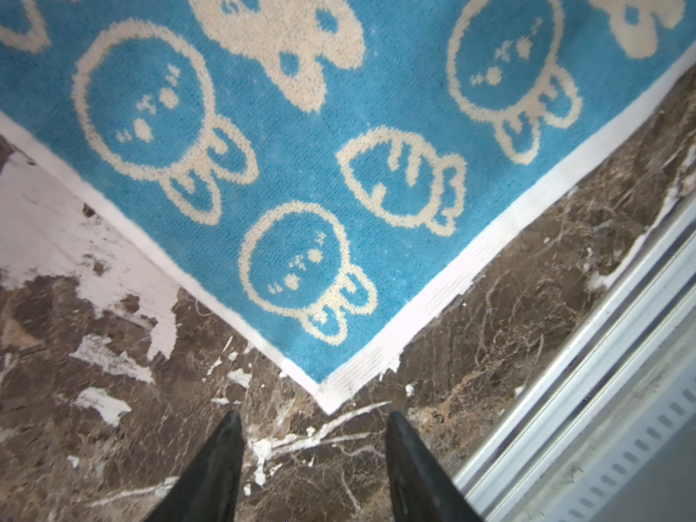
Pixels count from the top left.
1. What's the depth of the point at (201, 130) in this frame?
Roughly 0.107 metres from the viewpoint.
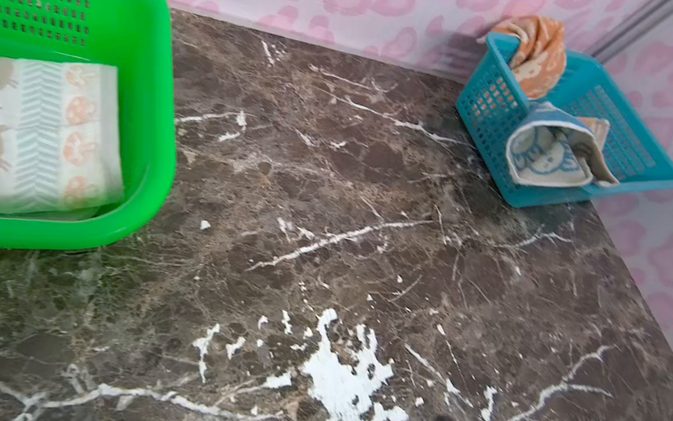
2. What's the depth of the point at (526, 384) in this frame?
Roughly 0.478 metres from the viewpoint.
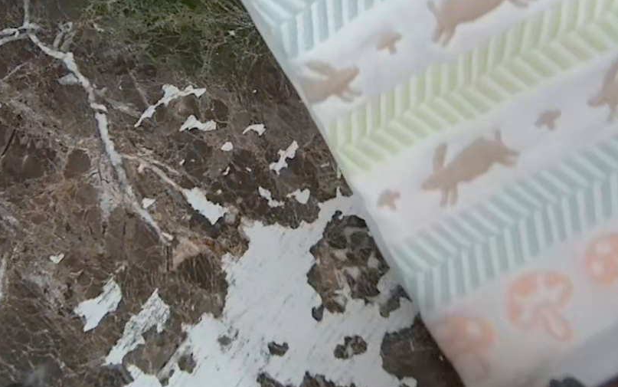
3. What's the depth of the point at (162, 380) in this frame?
Roughly 0.246 metres from the viewpoint.
